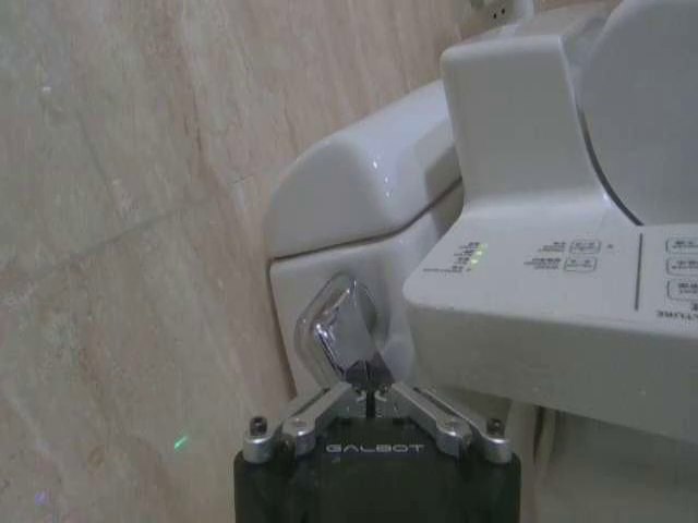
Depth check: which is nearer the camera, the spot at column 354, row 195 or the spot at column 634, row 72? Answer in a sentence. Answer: That's the spot at column 634, row 72.
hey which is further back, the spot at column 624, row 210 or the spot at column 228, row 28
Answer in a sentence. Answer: That's the spot at column 228, row 28.
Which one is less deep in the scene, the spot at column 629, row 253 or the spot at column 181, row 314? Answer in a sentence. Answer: I'd say the spot at column 629, row 253.
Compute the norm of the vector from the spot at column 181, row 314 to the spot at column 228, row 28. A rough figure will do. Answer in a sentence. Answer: It comes to 25 centimeters.
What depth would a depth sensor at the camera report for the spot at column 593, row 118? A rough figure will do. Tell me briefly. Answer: About 19 centimeters from the camera.
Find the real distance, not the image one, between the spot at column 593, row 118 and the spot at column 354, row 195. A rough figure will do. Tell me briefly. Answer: Best guess: 16 centimeters.
